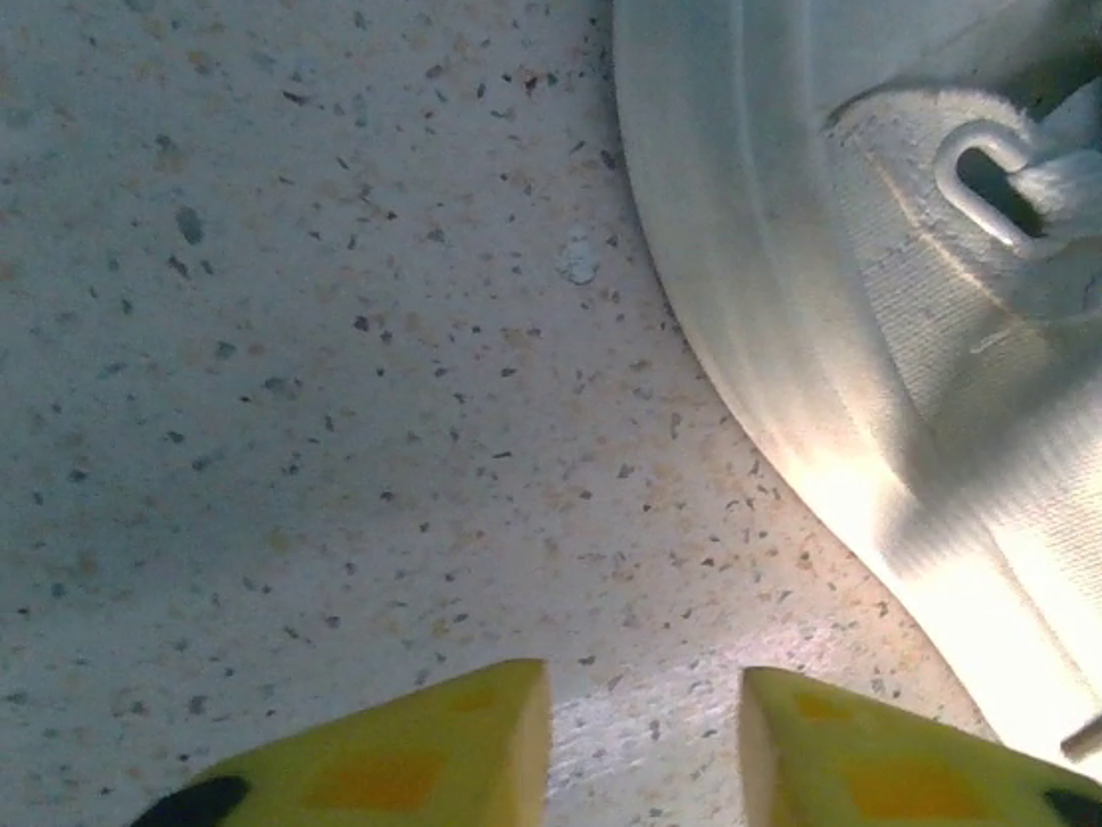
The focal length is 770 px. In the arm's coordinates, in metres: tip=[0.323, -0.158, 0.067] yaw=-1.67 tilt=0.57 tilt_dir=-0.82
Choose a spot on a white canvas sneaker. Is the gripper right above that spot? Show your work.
White canvas sneaker: at (902, 151)
Going straight down, the gripper lands at: (529, 590)
Gap right in the picture ≈ 0.043 m
Gap up in the picture ≈ 0.072 m
Picture right, in the arm's axes = (cos(yaw), sin(yaw)) = (cos(-1.67), sin(-1.67)) = (-0.099, -0.995)
Picture up, in the arm's axes = (-sin(yaw), cos(yaw)) = (0.995, -0.099)
Move = gap right × picture right + gap up × picture up = 0.043 × (-0.099, -0.995) + 0.072 × (0.995, -0.099) = (0.067, -0.050) m
New position = tip + move = (0.323, -0.158) + (0.067, -0.050) = (0.390, -0.208) m
Distance to move = √(0.067² + (-0.050)²) = 0.084 m
Lined up (within 0.02 m)? 0.084 ≥ 0.02, so no
